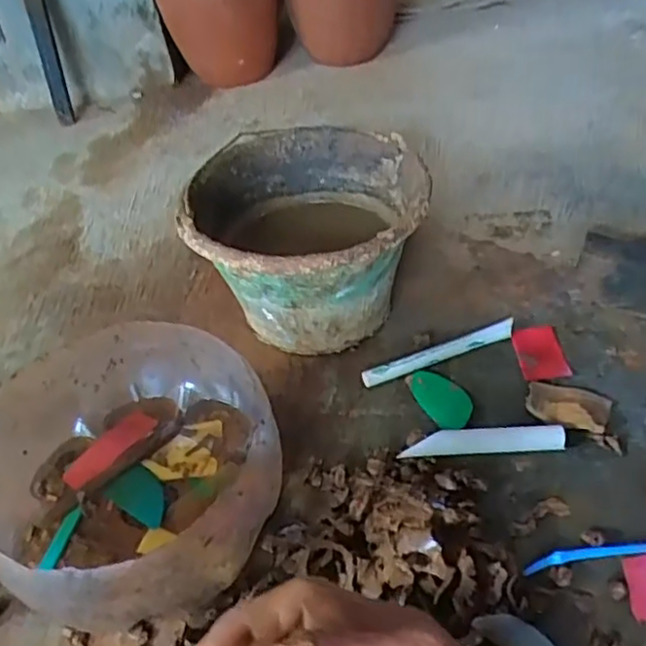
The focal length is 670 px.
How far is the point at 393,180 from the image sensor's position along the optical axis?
72.4 centimetres

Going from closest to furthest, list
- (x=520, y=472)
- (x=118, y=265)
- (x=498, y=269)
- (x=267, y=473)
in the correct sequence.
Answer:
(x=267, y=473)
(x=520, y=472)
(x=498, y=269)
(x=118, y=265)

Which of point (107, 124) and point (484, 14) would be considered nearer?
point (107, 124)

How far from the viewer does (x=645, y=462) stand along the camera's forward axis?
57.5cm

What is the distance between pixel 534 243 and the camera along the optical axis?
81.0 cm

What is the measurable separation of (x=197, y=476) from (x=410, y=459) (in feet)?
0.624

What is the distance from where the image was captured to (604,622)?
486 millimetres

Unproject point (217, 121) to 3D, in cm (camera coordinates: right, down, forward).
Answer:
(-19.1, -36.5, 120.5)

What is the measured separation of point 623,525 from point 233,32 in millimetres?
1076

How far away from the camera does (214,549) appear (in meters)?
0.462

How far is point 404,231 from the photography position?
23.30 inches

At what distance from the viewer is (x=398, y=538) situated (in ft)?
1.694

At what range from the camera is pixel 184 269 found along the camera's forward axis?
0.877 meters

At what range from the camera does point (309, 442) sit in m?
0.636

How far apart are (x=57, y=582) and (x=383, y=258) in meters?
0.371

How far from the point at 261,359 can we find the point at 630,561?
400mm

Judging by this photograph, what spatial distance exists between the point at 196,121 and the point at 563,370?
812mm

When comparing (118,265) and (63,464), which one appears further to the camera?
(118,265)

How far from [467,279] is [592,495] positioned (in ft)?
0.998

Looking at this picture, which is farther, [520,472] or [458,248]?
[458,248]

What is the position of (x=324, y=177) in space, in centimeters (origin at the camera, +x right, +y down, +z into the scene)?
(0.2, -17.2, 78.6)

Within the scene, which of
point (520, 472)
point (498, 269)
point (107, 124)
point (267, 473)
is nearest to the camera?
point (267, 473)

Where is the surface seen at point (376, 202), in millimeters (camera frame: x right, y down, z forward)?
(60, -136, 753)
